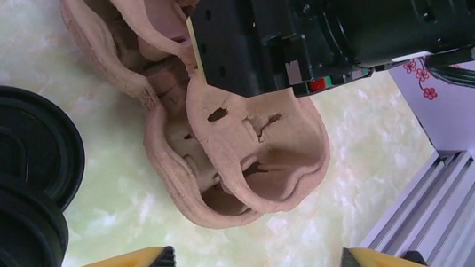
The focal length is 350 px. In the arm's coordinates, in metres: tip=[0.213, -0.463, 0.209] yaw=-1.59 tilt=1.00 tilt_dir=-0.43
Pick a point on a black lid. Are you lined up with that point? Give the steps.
Black lid: at (23, 137)
Spot straight below the gripper: (117, 256)
Error right in the picture: about -0.069 m
Error up in the picture: about 0.059 m
Picture right, in the arm's axes = (cos(yaw), sin(yaw)) = (cos(-1.59), sin(-1.59)) = (-0.019, -1.000)
Picture up, in the arm's axes = (-sin(yaw), cos(yaw)) = (1.000, -0.019)
Move = error right * picture right + error up * picture up = -0.069 * (-0.019, -1.000) + 0.059 * (1.000, -0.019) = (0.060, 0.068) m
New position = tip + move = (0.213, -0.463) + (0.060, 0.068) = (0.273, -0.395) m
Length of the move = sqrt(0.060^2 + 0.068^2) = 0.091 m
Lined up (within 0.02 m)? 0.091 >= 0.02, so no
